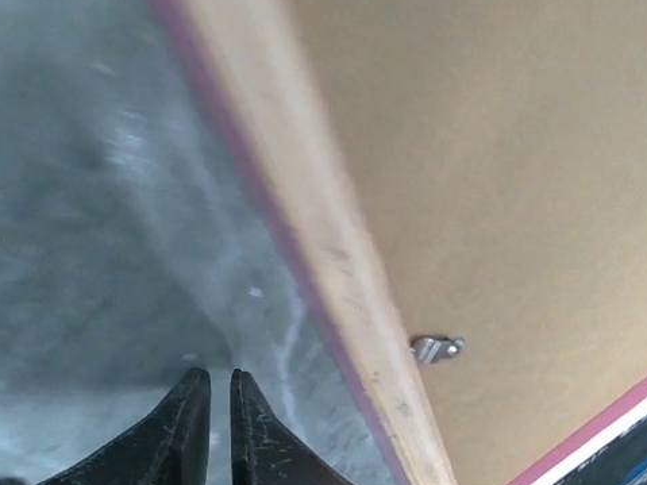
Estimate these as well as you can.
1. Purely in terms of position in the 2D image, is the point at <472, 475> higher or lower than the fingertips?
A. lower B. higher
A
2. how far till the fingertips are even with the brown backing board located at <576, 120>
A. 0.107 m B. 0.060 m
B
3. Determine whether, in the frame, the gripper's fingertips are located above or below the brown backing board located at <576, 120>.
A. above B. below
B
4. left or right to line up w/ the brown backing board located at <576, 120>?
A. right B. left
A
